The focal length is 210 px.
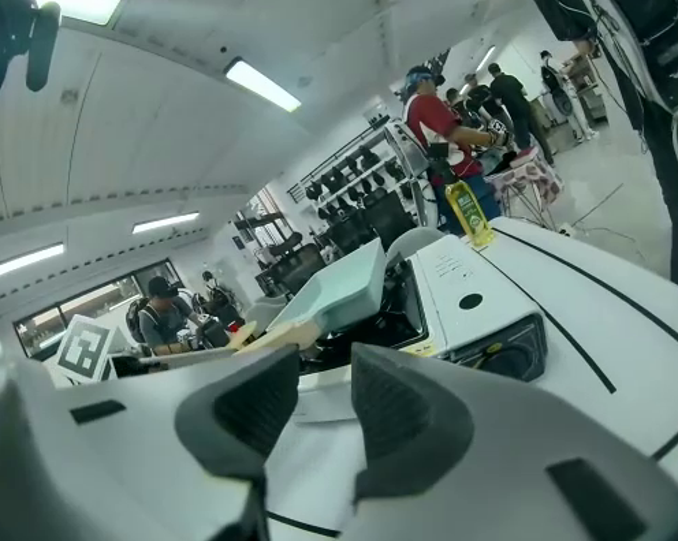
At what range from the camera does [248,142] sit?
2.61 meters

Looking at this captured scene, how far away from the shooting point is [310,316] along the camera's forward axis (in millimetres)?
212

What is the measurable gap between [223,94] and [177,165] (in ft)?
3.94

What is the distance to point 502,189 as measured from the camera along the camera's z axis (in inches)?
46.97

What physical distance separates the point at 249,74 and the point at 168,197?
2.29 m

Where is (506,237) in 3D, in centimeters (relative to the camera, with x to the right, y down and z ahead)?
(33.4, -5.8, 35.1)

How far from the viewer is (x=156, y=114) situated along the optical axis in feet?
3.88

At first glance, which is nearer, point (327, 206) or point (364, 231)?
point (364, 231)

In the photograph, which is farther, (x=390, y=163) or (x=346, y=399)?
(x=390, y=163)

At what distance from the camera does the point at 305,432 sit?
24.9 cm

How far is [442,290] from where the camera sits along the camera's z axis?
22.4 centimetres

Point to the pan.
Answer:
(346, 286)

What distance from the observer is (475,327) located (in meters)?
0.15

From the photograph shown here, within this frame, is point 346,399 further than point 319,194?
No

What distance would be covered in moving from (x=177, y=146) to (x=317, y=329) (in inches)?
113.02

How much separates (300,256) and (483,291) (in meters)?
1.86

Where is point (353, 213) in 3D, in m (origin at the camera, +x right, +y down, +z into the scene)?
(0.164, -0.627, 2.237)

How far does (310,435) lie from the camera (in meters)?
0.24
